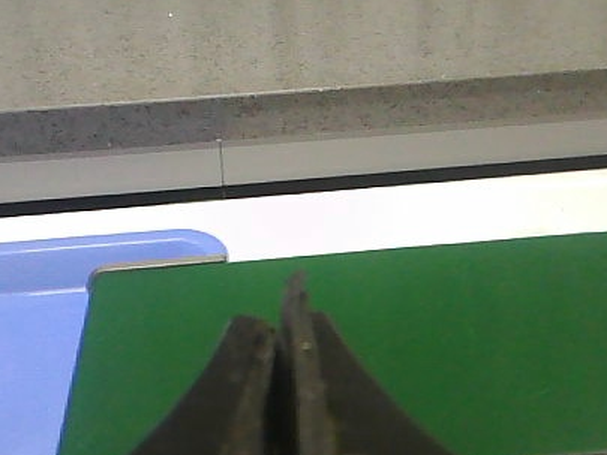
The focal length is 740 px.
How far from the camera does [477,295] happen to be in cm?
39.8

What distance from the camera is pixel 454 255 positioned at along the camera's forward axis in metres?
0.427

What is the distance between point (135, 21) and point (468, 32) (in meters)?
0.300

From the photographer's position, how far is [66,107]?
1.752ft

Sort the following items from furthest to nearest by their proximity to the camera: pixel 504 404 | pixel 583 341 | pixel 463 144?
pixel 463 144, pixel 583 341, pixel 504 404

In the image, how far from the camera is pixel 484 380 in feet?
1.152

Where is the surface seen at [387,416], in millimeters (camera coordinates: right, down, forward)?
(9, 21, 83)

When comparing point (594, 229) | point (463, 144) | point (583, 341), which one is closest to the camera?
point (583, 341)

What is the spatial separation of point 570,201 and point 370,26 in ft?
0.742

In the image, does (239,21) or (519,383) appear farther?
(239,21)

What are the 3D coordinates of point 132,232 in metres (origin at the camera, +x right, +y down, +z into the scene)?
(-0.119, 0.004, 0.510)

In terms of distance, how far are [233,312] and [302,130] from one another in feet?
0.714

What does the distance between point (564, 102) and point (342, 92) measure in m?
0.175

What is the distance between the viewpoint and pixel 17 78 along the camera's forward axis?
0.572 metres

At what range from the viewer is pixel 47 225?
0.573 metres

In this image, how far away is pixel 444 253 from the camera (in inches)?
16.81

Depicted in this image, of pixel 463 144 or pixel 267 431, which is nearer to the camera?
pixel 267 431

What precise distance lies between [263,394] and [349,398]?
0.010 meters

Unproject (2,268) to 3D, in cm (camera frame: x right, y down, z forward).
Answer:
(-20.3, 2.8, 49.5)

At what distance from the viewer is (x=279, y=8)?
695mm

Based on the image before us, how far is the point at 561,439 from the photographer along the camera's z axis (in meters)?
0.325

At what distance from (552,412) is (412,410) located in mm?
61
